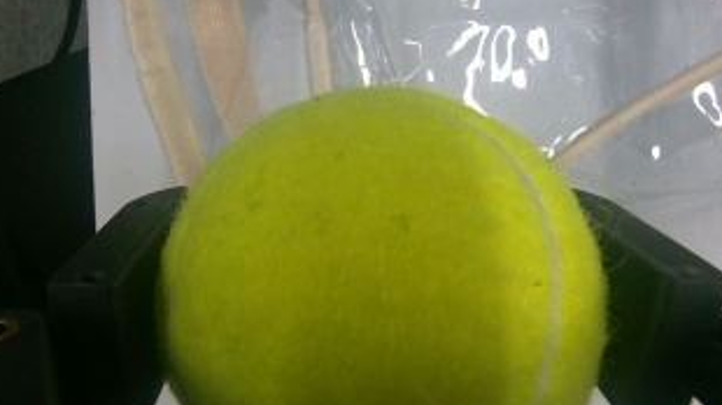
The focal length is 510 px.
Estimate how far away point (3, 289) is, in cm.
40.2
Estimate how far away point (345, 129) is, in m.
0.075
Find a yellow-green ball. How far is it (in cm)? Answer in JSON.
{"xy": [383, 301], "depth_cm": 6.2}
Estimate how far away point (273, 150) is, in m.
0.076
